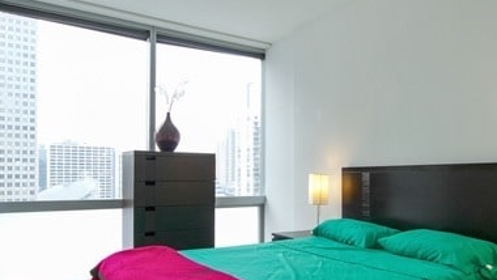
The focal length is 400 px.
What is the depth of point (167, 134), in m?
4.000
